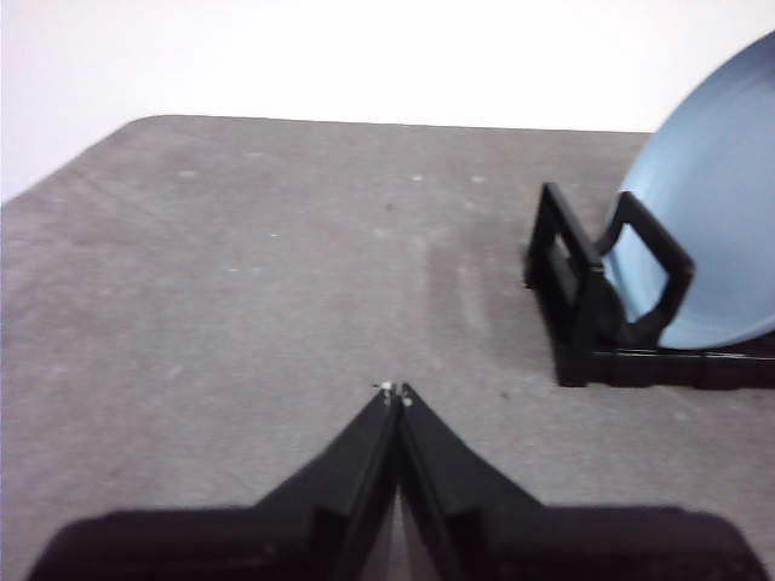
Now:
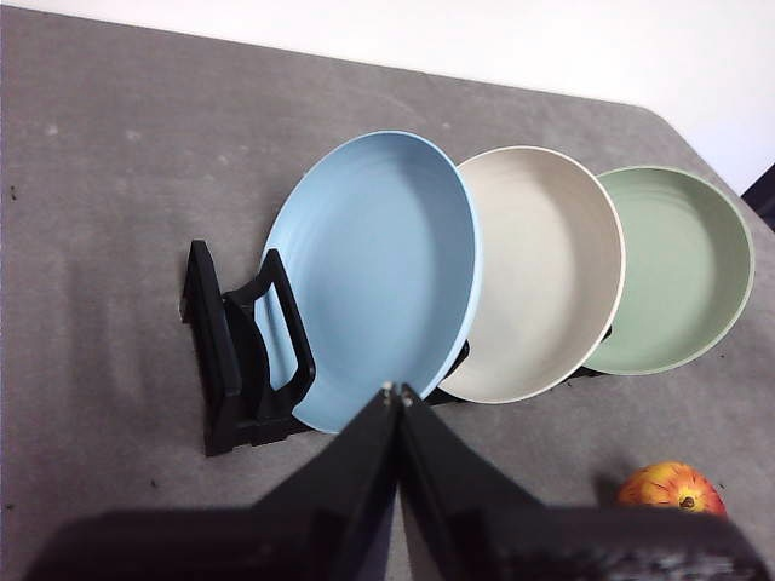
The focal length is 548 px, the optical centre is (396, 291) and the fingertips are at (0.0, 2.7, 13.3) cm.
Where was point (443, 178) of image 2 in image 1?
out of view
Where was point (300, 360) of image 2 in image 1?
[672, 268]
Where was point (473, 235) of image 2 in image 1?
out of view
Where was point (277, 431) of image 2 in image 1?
[640, 373]
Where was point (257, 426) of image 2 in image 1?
[617, 357]
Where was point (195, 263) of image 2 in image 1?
[549, 199]
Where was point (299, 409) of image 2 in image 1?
[669, 338]
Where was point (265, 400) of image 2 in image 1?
[625, 329]
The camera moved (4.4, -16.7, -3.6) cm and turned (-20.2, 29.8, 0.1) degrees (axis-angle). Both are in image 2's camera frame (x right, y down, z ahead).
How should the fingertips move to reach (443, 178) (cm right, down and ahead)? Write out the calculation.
In image 1: out of view, so can't triangulate
Estimated depth ≈ 34.6 cm
Right of the camera = (x - centre x) * depth / focal length = (443 - 396) * 34.6 / 548 = 3.0 cm
Down from the camera = (y - centre y) * depth / focal length = (178 - 291) * 34.6 / 548 = -7.1 cm
Offset = (right, down, depth) - fingertips = (3.0, -7.1, 34.6) - (0.0, 2.7, 13.3) = (3.0, -9.8, 21.3) cm
Between the fingers? no
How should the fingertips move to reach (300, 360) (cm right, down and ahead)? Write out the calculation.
In image 1: (672, 268)
Lens distortion: small
Without the rotation = (672, 268) rotated by (20.2, -29.8, -0.1) degrees = (372, 73)
Parallax in y = 73 - 360 = -287 px
Pixels from centre = 73 - 291 = -218 px
Depth = (focal length * move down - pixels from centre * move ahead) / parallax = (548 * (-16.7) - (-218) * (-3.6)) / (-287) = (-9151.6 - 784.8) / (-287) = -9936.4 / (-287) = 34.6 cm
Right of the camera = (x - centre x) * depth / focal length = (300 - 396) * 34.6 / 548 = -6.1 cm
Down from the camera = (y - centre y) * depth / focal length = (360 - 291) * 34.6 / 548 = 4.4 cm
Offset = (right, down, depth) - fingertips = (-6.1, 4.4, 34.6) - (0.0, 2.7, 13.3) = (-6.1, 1.7, 21.3) cm
Between the fingers? no
